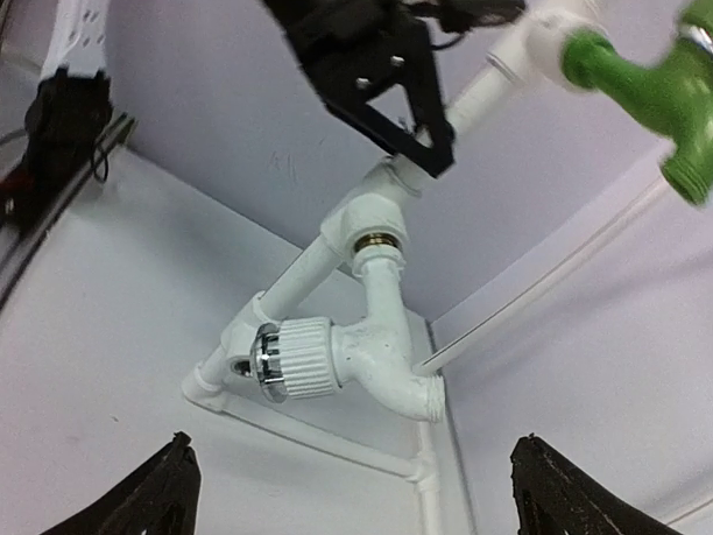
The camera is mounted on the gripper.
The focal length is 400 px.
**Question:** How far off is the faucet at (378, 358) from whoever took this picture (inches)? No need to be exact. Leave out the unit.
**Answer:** 7

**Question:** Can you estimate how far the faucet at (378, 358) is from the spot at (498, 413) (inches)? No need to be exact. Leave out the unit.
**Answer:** 24

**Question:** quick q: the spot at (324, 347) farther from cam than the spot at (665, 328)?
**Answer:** No.

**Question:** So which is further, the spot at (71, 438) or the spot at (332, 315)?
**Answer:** spot at (332, 315)

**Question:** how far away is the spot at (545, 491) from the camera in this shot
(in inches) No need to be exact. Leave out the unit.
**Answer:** 3

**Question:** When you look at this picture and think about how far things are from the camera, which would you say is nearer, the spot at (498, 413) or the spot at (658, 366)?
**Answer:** spot at (658, 366)

